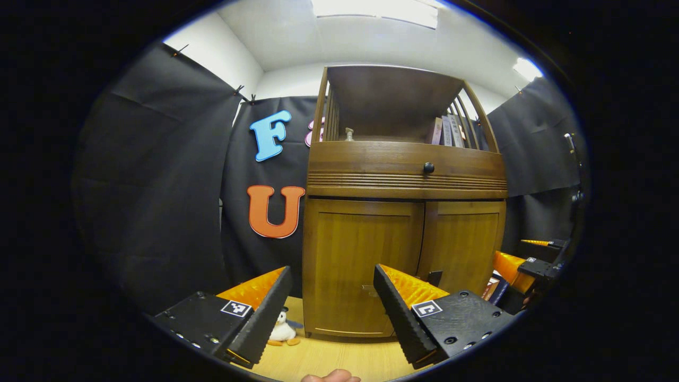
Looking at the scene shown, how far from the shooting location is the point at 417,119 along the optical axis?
0.724 metres

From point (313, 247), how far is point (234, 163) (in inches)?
26.75

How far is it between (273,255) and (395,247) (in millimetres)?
620

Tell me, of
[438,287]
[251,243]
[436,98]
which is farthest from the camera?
[251,243]

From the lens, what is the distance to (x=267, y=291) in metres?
0.093

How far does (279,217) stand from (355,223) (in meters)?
0.508

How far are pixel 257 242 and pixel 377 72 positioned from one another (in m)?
1.000

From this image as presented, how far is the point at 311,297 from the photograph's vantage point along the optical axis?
1.143ft

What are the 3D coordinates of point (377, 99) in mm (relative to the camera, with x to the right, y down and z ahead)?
(180, -475, 647)

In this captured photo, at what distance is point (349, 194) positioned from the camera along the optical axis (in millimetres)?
354

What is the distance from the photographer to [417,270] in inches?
12.93

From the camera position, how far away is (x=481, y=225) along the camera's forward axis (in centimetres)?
28.7

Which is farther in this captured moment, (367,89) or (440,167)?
(367,89)

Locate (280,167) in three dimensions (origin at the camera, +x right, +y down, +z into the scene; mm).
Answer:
(-280, -134, 791)

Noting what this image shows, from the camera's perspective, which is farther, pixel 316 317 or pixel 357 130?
pixel 357 130

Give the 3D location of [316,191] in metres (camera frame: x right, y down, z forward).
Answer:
(-0.044, -0.002, 0.363)

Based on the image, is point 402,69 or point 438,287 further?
point 402,69

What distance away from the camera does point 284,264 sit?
2.377 feet

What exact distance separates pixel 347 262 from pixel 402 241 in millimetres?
133

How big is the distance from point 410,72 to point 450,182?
0.520 meters

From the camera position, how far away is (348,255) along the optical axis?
348mm

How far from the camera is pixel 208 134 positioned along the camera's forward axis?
22.80 inches

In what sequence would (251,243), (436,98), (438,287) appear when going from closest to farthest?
1. (438,287)
2. (436,98)
3. (251,243)
